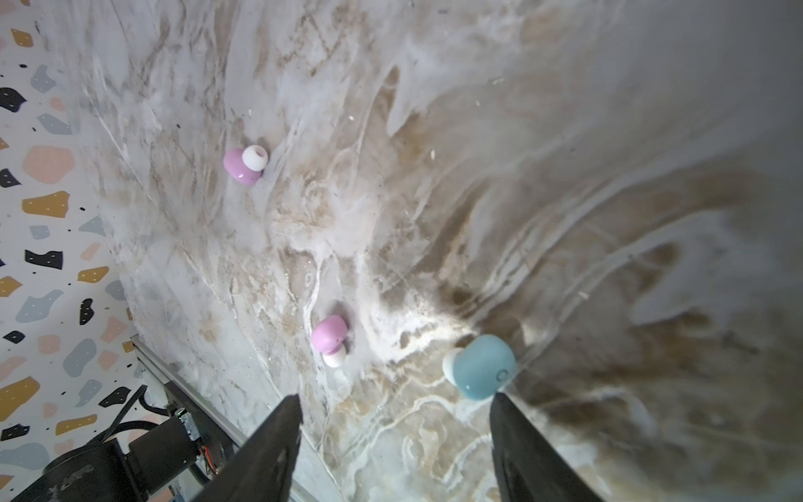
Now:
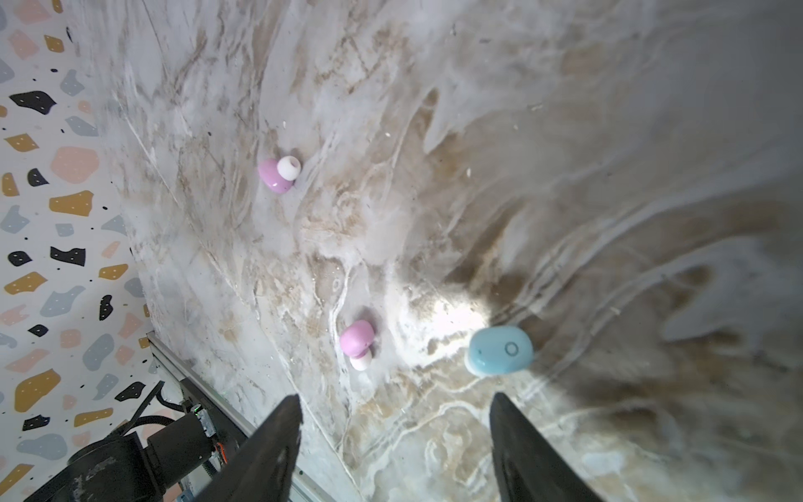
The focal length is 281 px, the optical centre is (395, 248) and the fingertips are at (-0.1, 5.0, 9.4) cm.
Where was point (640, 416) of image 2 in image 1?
[611, 406]
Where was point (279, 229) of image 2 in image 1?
[251, 223]
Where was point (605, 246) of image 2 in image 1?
[571, 226]
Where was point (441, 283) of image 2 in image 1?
[411, 273]
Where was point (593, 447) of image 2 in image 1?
[566, 439]
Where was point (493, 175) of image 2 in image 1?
[457, 156]
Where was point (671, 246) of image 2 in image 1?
[638, 224]
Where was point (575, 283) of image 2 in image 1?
[542, 267]
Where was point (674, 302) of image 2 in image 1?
[642, 283]
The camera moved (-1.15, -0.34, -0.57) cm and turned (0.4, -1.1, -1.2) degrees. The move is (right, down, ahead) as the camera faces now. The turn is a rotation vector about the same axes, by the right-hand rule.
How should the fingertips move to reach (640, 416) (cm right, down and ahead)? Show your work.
Same point in image 1: (611, 406)
Lens distortion: small
Corrected for the turn = (611, 406) rotated by (-0.4, 1.1, 1.2) degrees = (617, 416)
Parallax in x = 617 - 640 = -23 px
Pixels from centre = 617 - 395 = 222 px
Depth = (focal length * move right - pixels from centre * move ahead) / parallax = (281 * (-1.15) - 222 * (-0.57)) / (-23) = (-323.15 - (-126.54)) / (-23) = -196.61 / (-23) = 8.5 cm
Right of the camera: about 7.4 cm
Down from the camera: about 4.8 cm
Offset = (right, down, depth) - fingertips = (7.4, 4.8, 8.5) - (-0.1, 5.0, 9.4) = (7.5, -0.2, -0.9) cm
Between the fingers? no
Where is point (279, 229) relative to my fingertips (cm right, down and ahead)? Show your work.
Same point in image 1: (251, 223)
Lens distortion: small
Corrected for the turn = (251, 223) rotated by (-0.4, 1.1, 1.2) degrees = (258, 222)
Parallax in x = 258 - 279 = -21 px
Pixels from centre = 258 - 395 = -137 px
Depth = (focal length * move right - pixels from centre * move ahead) / parallax = (281 * (-1.15) - (-137) * (-0.57)) / (-21) = (-323.15 - 78.09) / (-21) = -401.24 / (-21) = 19.1 cm
Right of the camera = (x - centre x) * depth / focal length = (279 - 395) * 19.1 / 281 = -7.9 cm
Down from the camera = (y - centre y) * depth / focal length = (229 - 248) * 19.1 / 281 = -1.3 cm
Offset = (right, down, depth) - fingertips = (-7.9, -1.3, 19.1) - (-0.1, 5.0, 9.4) = (-7.8, -6.3, 9.7) cm
Between the fingers? no
